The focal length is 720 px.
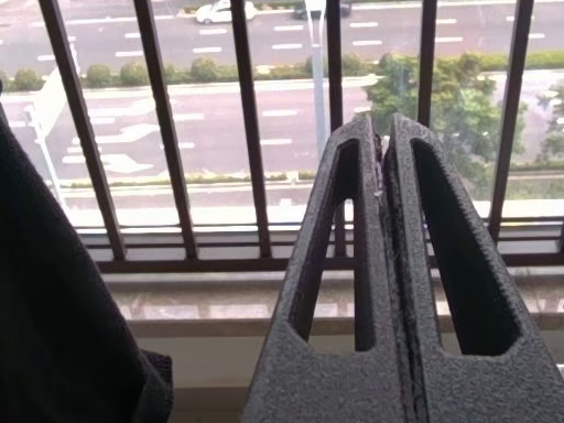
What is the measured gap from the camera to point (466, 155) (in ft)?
3.604

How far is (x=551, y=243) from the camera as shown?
46.15 inches

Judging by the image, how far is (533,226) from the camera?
119.0 cm

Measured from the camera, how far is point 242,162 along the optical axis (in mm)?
1137

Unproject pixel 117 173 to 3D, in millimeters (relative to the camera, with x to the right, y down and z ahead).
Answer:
(-266, -64, 1170)

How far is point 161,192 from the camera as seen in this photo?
119.4 cm

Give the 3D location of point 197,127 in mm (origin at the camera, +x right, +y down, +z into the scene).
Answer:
(-129, -130, 1094)

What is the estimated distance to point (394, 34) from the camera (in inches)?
37.81

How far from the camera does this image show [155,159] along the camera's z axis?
1.142 metres

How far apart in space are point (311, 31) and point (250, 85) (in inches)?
4.54

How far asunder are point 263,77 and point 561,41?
16.38 inches

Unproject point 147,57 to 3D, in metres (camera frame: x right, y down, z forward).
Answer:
(-0.187, -0.214, 0.992)

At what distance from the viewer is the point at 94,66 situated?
1028mm

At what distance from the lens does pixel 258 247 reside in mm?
1218
